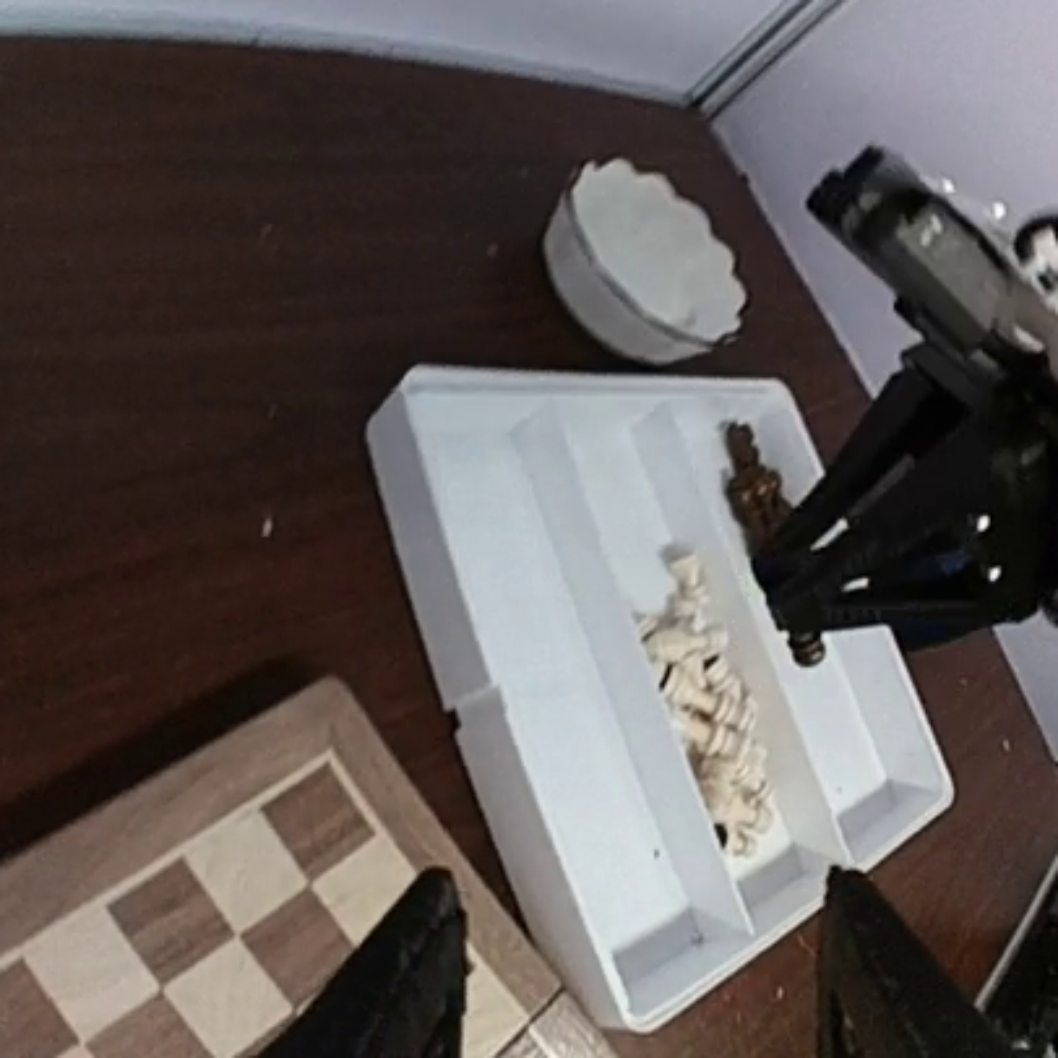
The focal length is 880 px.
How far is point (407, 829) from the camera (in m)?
0.277
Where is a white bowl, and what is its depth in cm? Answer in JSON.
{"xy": [639, 261], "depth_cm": 51.2}
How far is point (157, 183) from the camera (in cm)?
35.5
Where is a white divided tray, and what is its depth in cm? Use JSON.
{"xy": [540, 491], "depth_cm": 41.3}
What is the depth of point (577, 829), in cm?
34.3
